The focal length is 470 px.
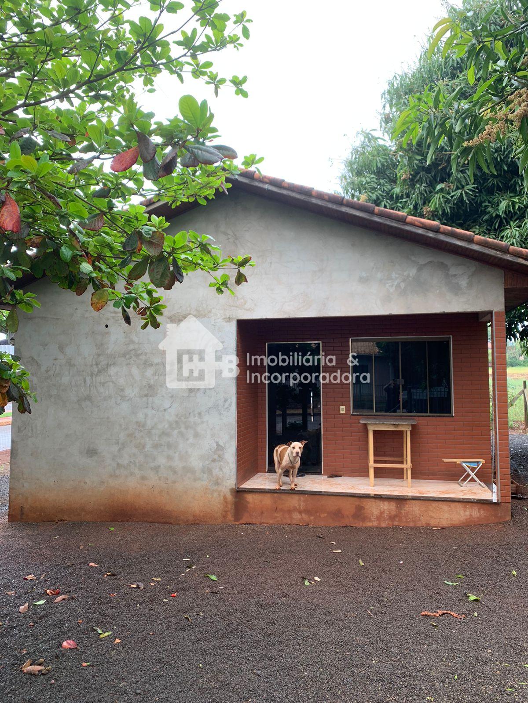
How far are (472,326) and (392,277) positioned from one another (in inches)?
86.7

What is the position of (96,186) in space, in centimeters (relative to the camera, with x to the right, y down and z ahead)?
(-104, -103, 289)

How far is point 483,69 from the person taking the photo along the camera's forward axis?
3051mm

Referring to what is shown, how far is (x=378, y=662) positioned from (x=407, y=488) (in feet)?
12.5

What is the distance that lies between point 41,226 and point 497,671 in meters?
4.14

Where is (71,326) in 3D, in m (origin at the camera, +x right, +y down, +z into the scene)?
(-3.06, -0.39, 7.41)

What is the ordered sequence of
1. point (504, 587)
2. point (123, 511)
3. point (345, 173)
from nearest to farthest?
point (504, 587) → point (123, 511) → point (345, 173)

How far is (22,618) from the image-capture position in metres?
4.27

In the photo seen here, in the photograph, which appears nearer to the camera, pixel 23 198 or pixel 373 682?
pixel 23 198

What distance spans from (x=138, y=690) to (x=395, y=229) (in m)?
5.49

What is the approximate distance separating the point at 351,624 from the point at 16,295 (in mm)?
3726

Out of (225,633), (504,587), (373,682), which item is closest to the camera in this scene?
(373,682)

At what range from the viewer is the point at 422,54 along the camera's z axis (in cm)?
1173

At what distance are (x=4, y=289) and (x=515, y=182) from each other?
10177mm

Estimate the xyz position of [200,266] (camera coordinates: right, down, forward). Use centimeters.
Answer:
(-48, -63, 349)

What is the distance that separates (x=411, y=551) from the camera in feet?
18.3

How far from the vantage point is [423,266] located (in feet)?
20.4

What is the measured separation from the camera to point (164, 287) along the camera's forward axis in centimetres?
236

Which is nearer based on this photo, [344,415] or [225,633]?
[225,633]

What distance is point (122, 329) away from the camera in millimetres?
7266

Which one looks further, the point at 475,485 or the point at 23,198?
the point at 475,485

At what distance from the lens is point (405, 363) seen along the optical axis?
7.92 meters

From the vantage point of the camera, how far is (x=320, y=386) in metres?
8.21
